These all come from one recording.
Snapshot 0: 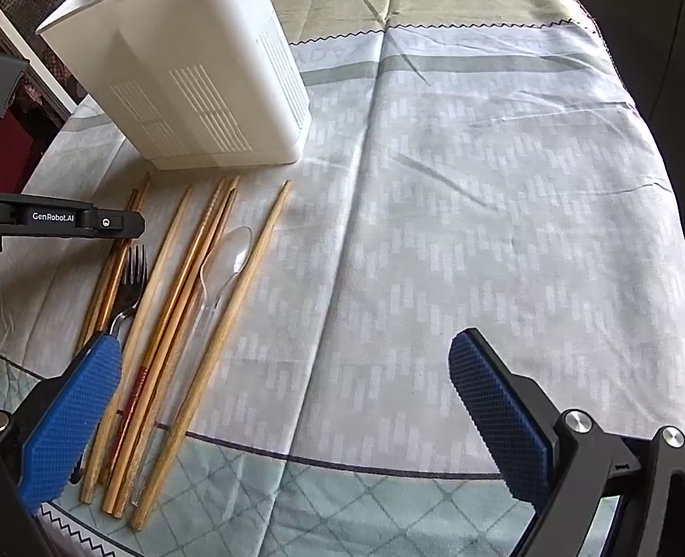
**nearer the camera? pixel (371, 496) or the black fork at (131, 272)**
pixel (371, 496)

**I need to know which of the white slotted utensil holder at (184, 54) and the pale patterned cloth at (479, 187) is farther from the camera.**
pale patterned cloth

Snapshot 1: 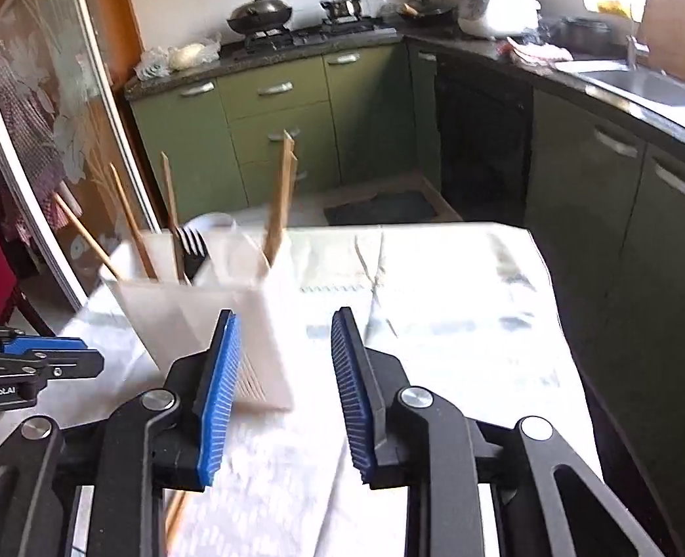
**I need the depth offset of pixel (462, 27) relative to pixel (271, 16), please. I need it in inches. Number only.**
-7.8

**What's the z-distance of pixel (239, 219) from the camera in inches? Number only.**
76.3

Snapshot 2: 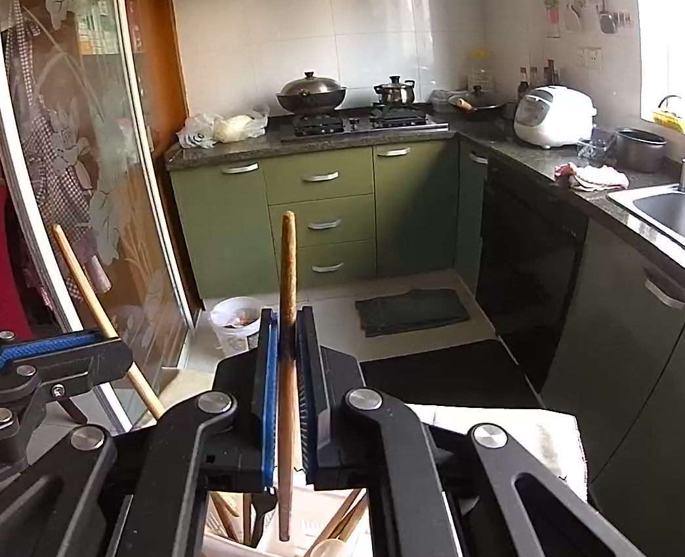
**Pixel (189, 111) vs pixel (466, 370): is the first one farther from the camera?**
yes

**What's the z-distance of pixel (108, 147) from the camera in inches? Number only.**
41.3

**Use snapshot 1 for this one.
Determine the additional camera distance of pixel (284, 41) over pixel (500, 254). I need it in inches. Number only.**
45.3

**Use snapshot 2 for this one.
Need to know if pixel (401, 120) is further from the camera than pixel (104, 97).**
yes

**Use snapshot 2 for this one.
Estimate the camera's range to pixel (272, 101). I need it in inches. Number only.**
76.8

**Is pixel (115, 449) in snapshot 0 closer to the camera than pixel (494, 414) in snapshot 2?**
yes

